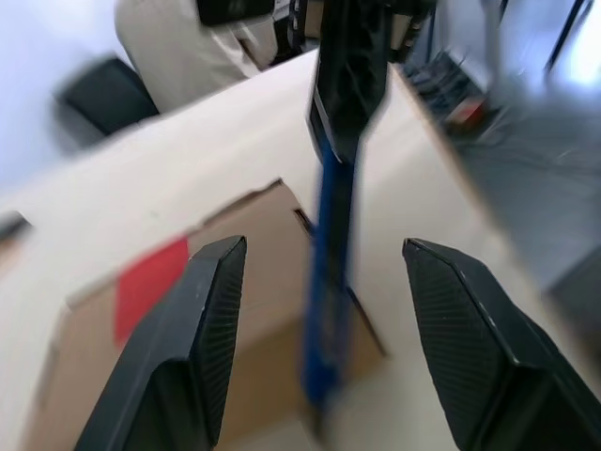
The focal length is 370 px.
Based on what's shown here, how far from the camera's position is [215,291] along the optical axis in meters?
0.070

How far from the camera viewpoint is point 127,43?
35.45 inches

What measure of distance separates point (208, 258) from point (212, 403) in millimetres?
29

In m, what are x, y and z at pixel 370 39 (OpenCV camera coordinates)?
(0.027, -0.072, 0.141)

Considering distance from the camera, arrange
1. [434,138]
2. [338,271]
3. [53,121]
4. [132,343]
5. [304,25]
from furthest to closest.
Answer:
[53,121], [434,138], [304,25], [338,271], [132,343]

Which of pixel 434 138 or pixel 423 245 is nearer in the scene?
pixel 423 245

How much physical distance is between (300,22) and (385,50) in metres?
0.047

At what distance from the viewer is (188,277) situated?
0.074 meters

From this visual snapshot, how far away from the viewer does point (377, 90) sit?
0.140 m

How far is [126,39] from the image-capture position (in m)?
0.896

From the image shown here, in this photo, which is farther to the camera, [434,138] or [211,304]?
[434,138]

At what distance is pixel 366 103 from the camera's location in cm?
13.9

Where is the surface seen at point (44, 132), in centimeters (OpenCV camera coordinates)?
(-59.3, -22.0, 84.7)

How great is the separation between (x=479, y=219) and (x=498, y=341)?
0.696 feet

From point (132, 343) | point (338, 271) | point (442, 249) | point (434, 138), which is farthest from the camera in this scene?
point (434, 138)

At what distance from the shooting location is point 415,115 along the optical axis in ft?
1.296

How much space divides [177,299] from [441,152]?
30.9cm

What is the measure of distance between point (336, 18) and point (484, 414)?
0.136 metres

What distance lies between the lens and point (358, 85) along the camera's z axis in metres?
0.137

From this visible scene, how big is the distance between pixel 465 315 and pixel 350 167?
75mm

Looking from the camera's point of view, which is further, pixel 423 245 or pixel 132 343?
pixel 423 245

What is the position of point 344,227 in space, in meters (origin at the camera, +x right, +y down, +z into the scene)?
(0.015, 0.000, 0.127)

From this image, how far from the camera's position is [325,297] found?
11.7 cm
